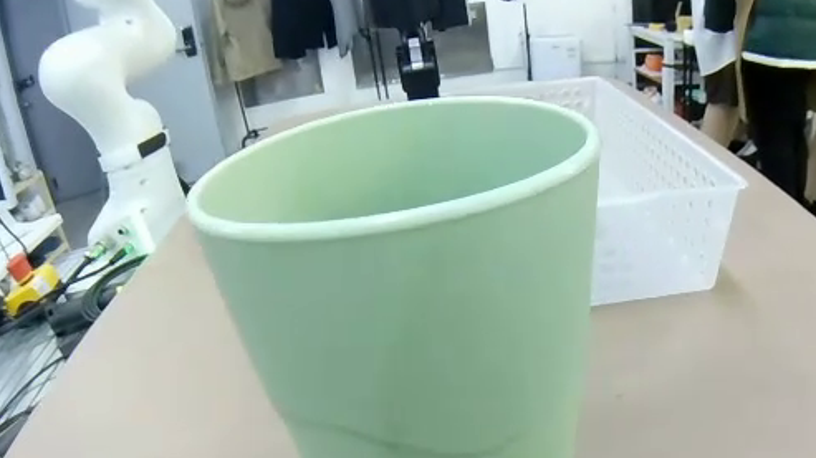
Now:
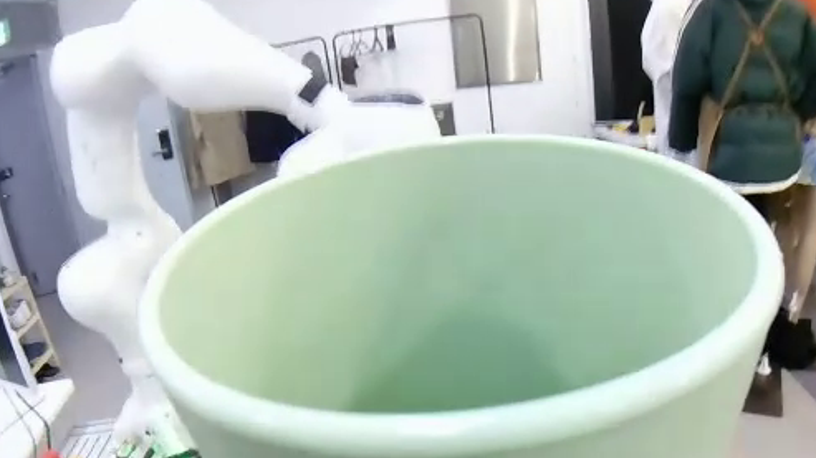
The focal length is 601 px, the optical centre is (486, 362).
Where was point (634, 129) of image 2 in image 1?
[671, 28]
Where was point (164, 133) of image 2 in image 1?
[188, 30]
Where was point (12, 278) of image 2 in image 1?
[27, 171]
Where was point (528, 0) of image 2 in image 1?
out of view
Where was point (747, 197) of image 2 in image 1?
[786, 74]
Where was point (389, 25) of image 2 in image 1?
out of view
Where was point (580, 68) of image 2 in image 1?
out of view
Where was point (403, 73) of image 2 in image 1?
out of view
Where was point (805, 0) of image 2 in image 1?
out of view
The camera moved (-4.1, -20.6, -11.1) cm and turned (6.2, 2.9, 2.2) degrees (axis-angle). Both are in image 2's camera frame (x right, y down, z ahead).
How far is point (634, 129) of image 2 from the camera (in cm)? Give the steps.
Match in image 1: (671, 28)
Lens distortion: too large to triangulate
Depth by eye ≈ 304.0 cm
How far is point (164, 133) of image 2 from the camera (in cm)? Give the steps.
Match in image 1: (188, 30)
Lens distortion: too large to triangulate
Depth by eye ≈ 309.9 cm
